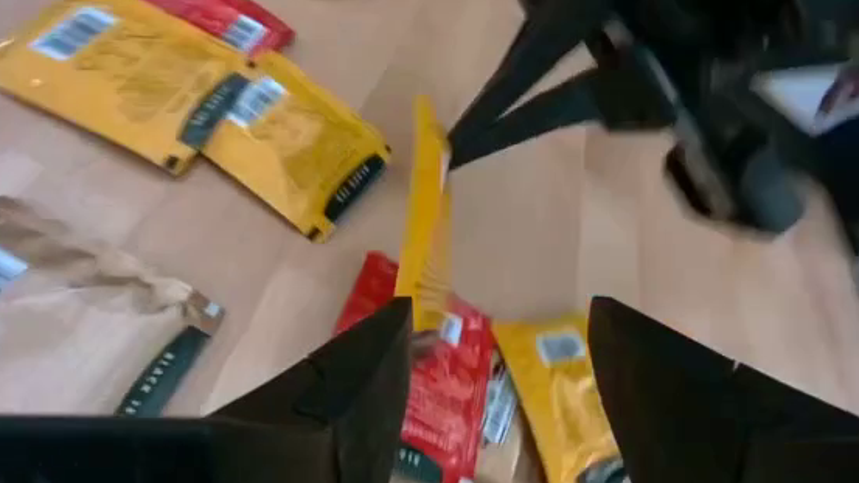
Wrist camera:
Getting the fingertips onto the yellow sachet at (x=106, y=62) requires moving 0.136 m left, 0.051 m up and 0.100 m forward.
